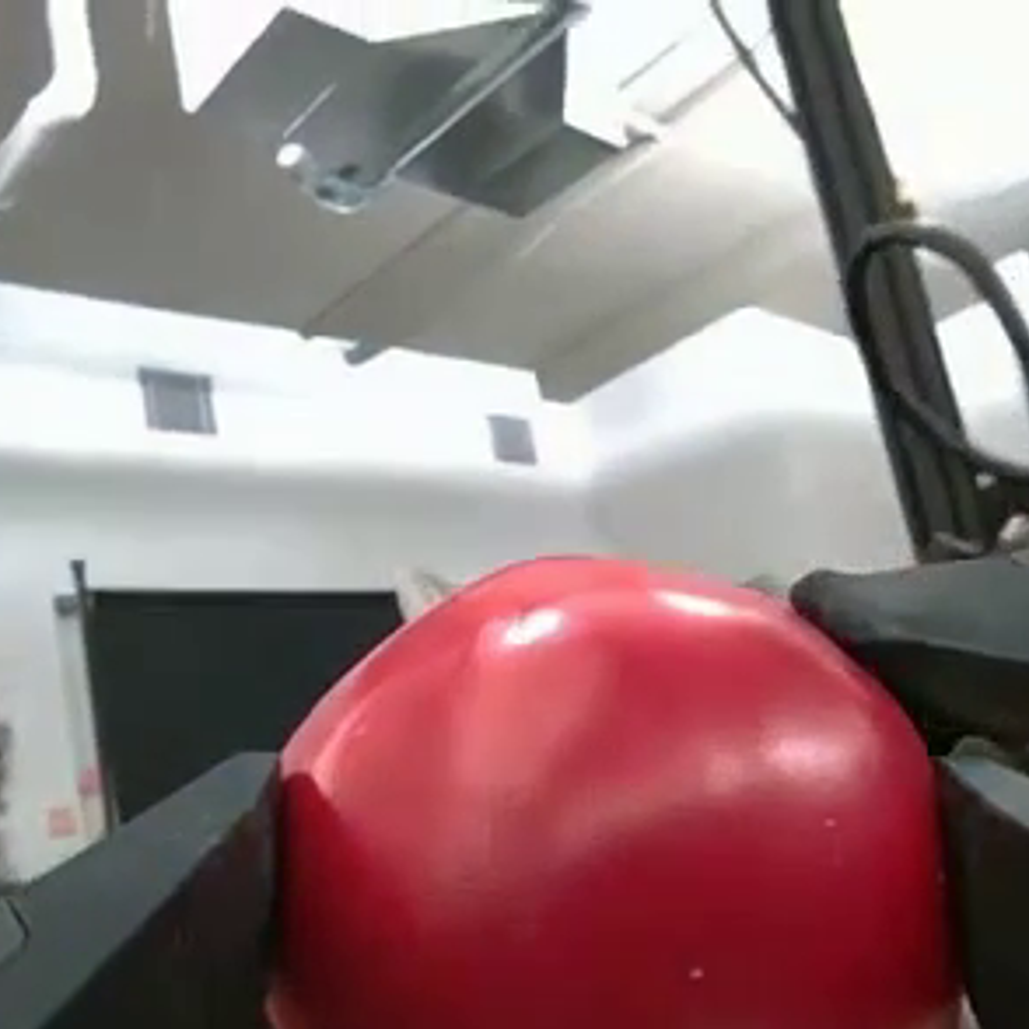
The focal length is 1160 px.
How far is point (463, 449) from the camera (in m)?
4.367
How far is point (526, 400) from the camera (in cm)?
457.5
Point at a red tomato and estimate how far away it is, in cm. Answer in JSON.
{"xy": [617, 985], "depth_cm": 9.0}
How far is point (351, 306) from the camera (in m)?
3.856
